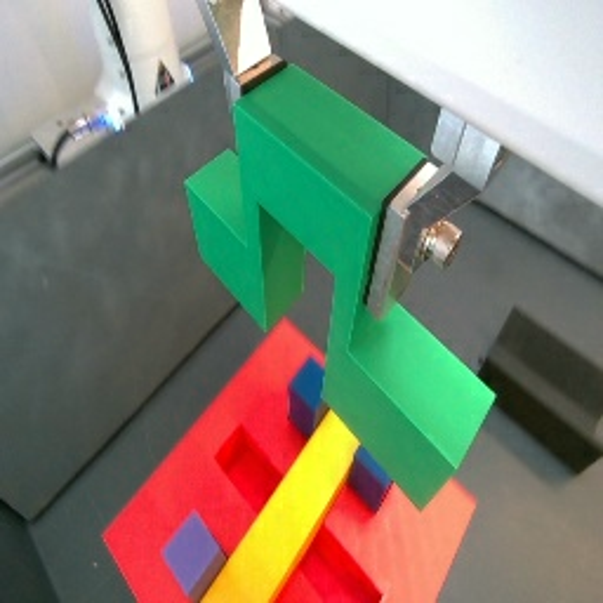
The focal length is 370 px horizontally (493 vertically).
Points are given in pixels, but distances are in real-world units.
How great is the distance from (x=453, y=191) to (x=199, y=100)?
1.395 feet

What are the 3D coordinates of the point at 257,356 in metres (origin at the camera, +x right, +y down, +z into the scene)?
(-0.039, 0.042, 0.393)

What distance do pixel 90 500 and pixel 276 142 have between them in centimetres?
37.6

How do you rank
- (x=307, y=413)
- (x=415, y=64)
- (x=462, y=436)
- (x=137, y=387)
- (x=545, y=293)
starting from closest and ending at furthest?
1. (x=415, y=64)
2. (x=462, y=436)
3. (x=307, y=413)
4. (x=137, y=387)
5. (x=545, y=293)

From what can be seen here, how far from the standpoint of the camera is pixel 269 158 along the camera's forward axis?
5.58 inches

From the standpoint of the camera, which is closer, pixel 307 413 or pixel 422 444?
pixel 422 444

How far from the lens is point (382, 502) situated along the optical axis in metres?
0.322

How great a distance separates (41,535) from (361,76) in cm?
63.1

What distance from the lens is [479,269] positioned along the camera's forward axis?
0.518m

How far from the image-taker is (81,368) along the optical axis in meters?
0.388

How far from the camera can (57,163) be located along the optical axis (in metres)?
0.602

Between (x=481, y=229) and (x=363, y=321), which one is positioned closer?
(x=363, y=321)

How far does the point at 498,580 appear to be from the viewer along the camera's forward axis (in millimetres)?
339

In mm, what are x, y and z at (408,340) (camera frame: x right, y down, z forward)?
(52, 12, 167)

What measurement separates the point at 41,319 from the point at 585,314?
644 millimetres

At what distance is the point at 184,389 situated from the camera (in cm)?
43.8

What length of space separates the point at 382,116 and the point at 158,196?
0.411m

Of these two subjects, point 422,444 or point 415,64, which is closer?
point 415,64

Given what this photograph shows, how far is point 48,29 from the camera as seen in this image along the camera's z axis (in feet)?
2.088

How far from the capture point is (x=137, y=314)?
0.419m

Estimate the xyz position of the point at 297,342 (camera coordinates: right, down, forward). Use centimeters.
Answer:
(0.4, 3.1, 40.1)

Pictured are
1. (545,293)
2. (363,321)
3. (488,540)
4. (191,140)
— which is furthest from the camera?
(545,293)

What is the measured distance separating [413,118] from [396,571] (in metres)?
0.526
